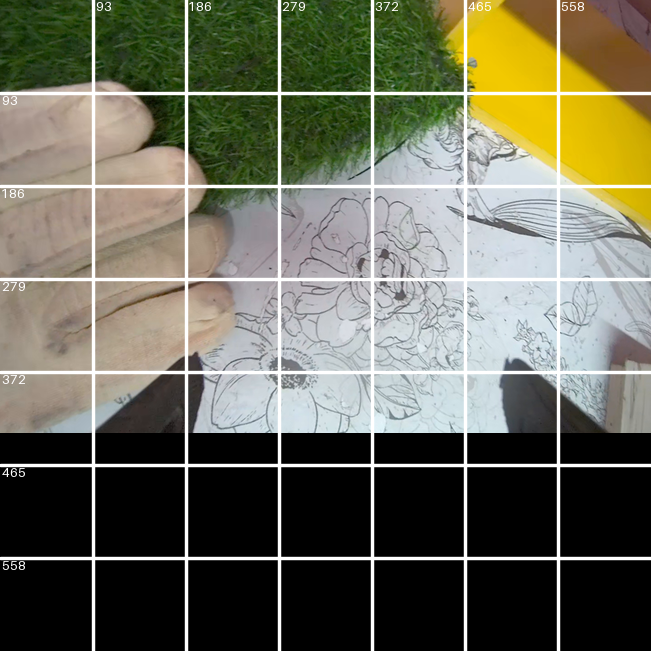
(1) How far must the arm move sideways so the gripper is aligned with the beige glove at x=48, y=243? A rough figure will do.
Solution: 13 centimetres left, roughly.
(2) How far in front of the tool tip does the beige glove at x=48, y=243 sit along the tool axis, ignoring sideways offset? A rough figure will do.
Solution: 5 centimetres or so.
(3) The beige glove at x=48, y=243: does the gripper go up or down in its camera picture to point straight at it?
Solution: The gripper should go up.
